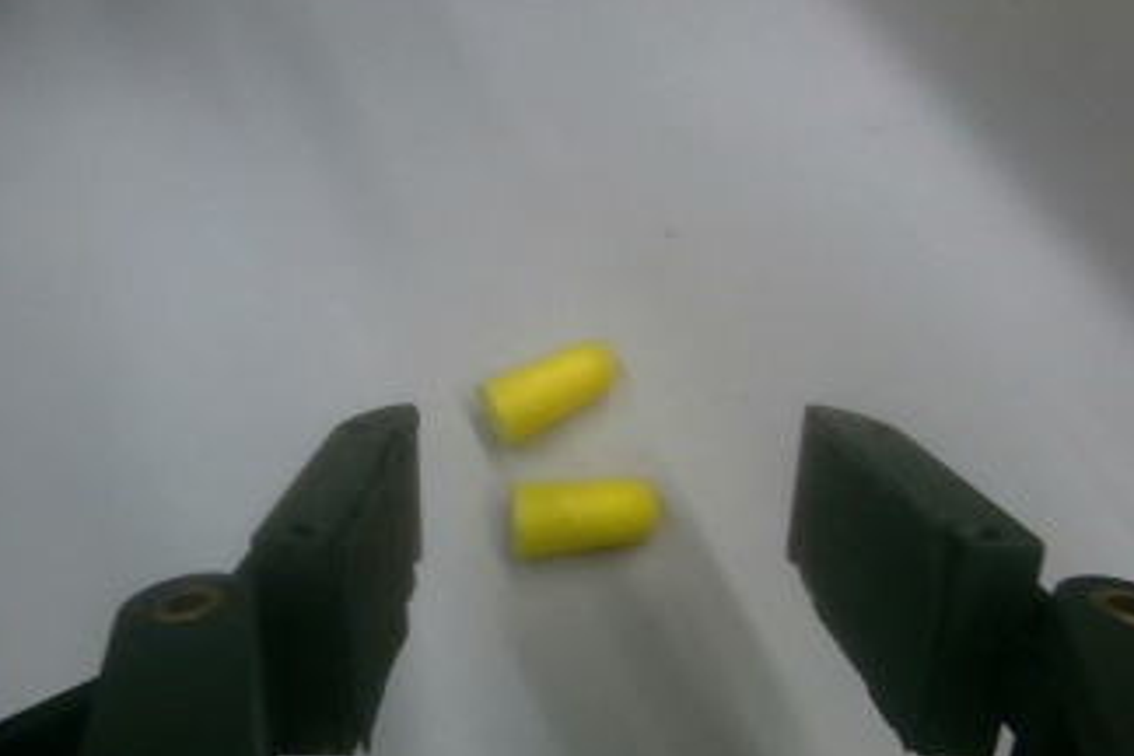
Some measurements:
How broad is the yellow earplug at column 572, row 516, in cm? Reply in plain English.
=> For the yellow earplug at column 572, row 516, the width is 1.0 cm.
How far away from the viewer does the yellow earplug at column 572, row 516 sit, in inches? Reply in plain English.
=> The distance between the lens and the yellow earplug at column 572, row 516 is 4.8 in.
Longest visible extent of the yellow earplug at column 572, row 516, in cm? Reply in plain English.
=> Along its longest axis, the yellow earplug at column 572, row 516 measures 2.3 cm.
